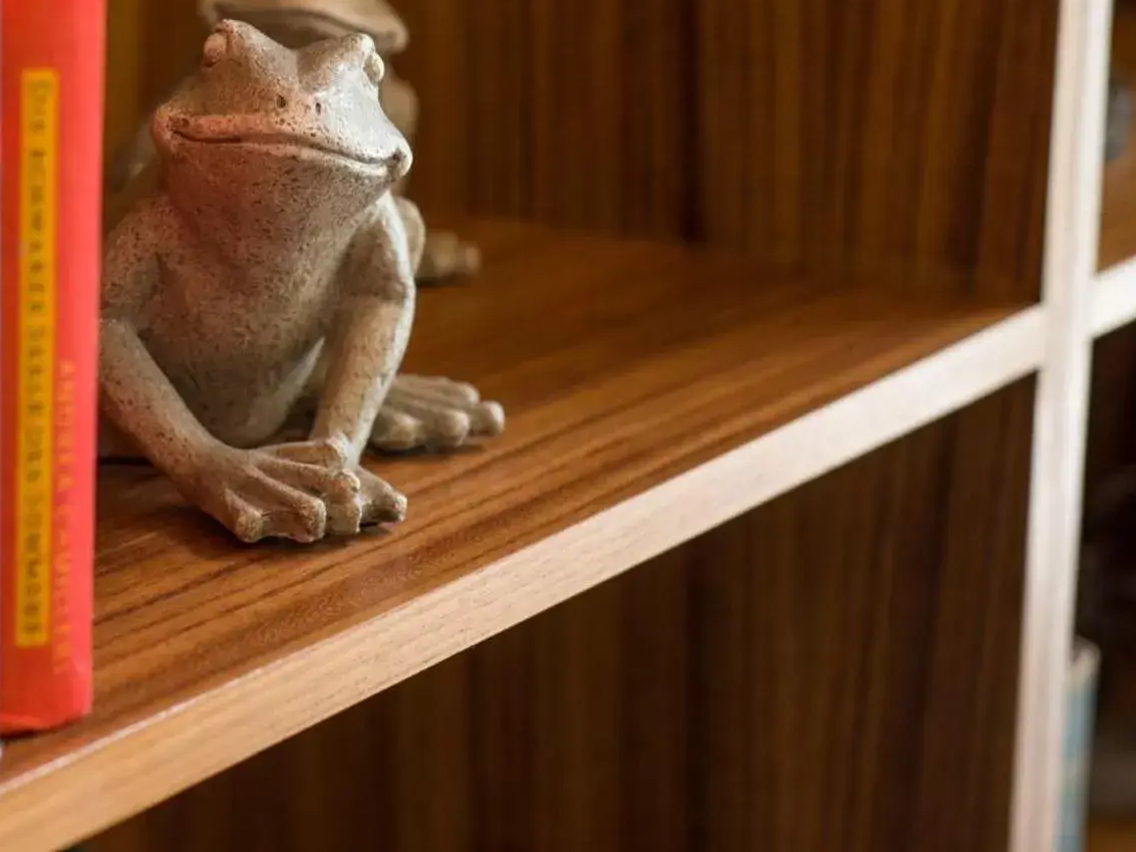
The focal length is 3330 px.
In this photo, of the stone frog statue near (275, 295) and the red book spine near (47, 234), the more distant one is the stone frog statue.
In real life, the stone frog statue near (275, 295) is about 115 mm long.
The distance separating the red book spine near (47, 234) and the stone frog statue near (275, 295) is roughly 144 mm.
